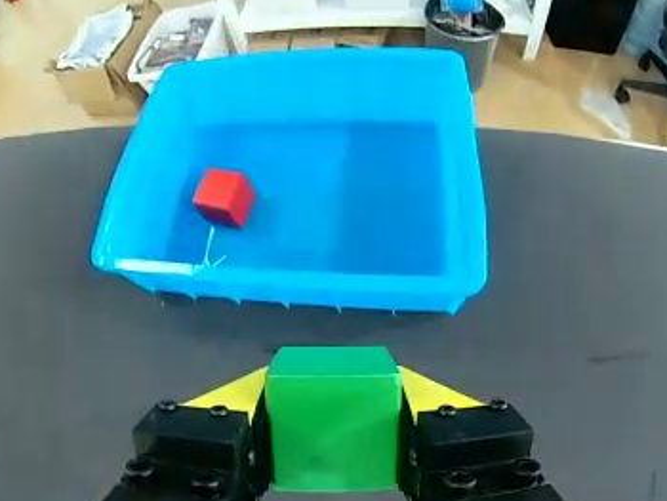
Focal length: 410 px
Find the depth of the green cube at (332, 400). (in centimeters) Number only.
9
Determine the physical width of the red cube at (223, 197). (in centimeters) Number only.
4
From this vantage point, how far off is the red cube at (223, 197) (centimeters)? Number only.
26
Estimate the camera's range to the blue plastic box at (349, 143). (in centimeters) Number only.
30
